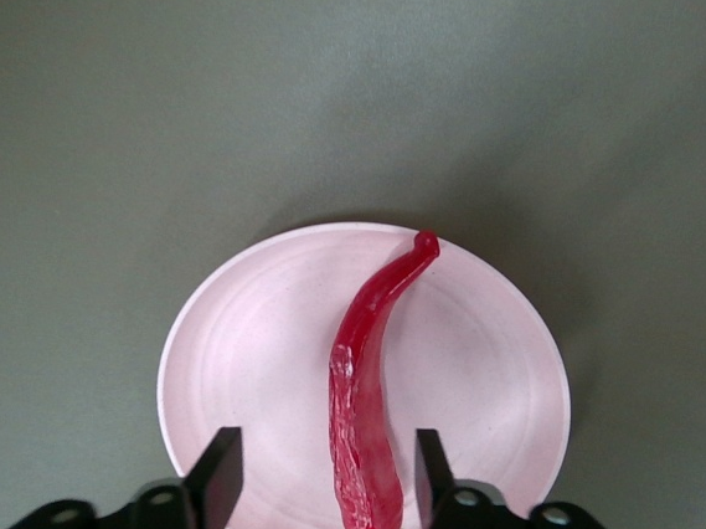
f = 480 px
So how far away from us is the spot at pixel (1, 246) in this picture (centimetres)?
Estimated at 24.7 centimetres.

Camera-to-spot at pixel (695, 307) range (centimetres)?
Approximately 22.4 centimetres.

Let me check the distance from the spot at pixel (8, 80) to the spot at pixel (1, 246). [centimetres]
I get 8.2 centimetres.

